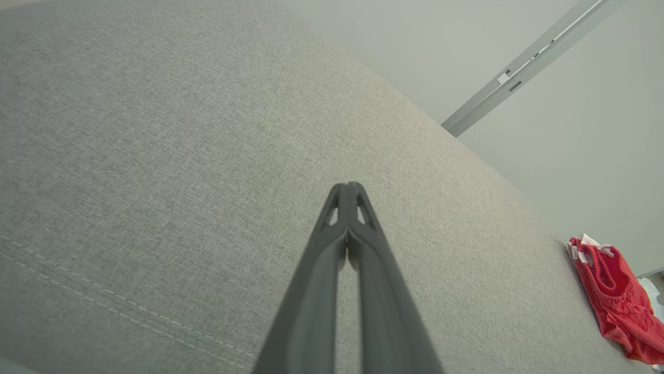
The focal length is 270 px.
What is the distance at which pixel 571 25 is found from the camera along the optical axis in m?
0.58

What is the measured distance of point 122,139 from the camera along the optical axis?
0.17 meters

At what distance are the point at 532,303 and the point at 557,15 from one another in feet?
2.23

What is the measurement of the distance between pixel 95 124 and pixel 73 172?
0.04 meters

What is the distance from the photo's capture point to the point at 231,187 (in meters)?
0.19

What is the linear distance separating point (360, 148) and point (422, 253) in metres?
0.12

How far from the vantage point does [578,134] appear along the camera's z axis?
74.3 cm

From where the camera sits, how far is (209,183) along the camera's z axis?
0.604 ft

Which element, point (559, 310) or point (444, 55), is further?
point (444, 55)

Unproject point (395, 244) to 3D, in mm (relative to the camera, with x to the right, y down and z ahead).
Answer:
(59, 53, 245)

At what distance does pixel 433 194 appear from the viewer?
0.32 meters

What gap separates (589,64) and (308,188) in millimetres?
850

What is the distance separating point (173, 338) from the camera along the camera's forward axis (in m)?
0.15

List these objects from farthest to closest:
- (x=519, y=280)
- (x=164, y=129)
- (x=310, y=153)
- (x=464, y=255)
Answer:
(x=519, y=280) → (x=464, y=255) → (x=310, y=153) → (x=164, y=129)

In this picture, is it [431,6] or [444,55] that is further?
[444,55]

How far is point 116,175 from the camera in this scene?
158mm

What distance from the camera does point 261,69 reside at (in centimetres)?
27.6

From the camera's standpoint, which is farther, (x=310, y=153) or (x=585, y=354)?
(x=585, y=354)

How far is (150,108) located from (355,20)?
0.66 metres

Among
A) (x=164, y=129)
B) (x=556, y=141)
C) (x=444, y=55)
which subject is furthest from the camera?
(x=556, y=141)

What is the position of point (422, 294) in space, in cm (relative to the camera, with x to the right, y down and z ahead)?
(8.0, 9.5, 23.5)

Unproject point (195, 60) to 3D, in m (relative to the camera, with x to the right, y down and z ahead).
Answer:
(-0.125, -0.115, 0.234)

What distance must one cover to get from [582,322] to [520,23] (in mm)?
653
